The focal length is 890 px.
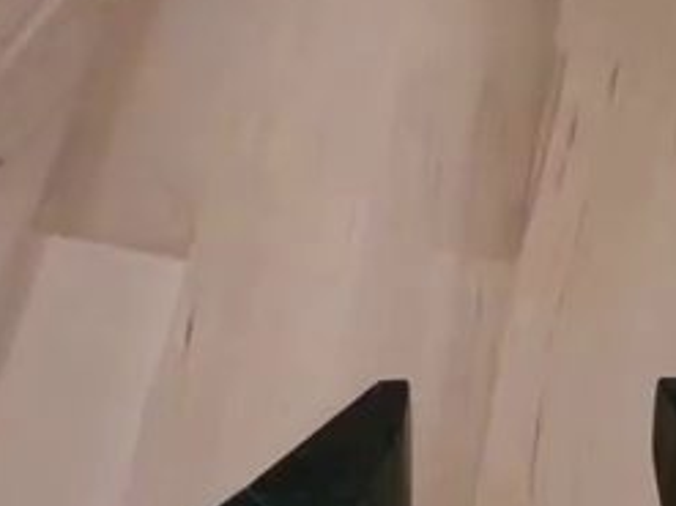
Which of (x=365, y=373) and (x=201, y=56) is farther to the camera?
(x=201, y=56)

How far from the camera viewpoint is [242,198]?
0.267 meters

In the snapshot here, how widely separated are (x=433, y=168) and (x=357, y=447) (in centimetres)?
19.2

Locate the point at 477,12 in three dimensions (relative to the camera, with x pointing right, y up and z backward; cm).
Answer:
(4.6, 7.8, -28.4)

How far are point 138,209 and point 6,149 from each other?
4.3 centimetres

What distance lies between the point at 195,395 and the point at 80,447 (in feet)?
0.106

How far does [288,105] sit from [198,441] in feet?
0.339

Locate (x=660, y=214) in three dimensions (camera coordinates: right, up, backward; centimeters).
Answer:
(9.9, 1.2, -26.1)

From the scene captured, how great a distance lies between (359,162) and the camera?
0.885 ft

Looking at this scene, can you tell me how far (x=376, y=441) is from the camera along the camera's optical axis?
8.5 cm

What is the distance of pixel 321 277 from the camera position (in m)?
0.259

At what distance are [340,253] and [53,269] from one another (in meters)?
0.081

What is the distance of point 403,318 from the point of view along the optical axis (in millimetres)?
255

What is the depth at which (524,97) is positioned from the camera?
275 mm

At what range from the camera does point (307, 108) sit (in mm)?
276

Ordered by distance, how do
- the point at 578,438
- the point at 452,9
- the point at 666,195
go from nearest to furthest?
the point at 578,438 → the point at 666,195 → the point at 452,9

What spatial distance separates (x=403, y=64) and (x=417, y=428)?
113 mm

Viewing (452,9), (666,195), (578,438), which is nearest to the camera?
(578,438)

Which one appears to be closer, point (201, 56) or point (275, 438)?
point (275, 438)

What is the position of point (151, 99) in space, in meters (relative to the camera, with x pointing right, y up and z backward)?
(-0.055, 0.046, -0.278)

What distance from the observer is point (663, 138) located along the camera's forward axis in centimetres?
26.9

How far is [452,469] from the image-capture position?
0.241 metres

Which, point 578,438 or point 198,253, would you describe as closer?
point 578,438
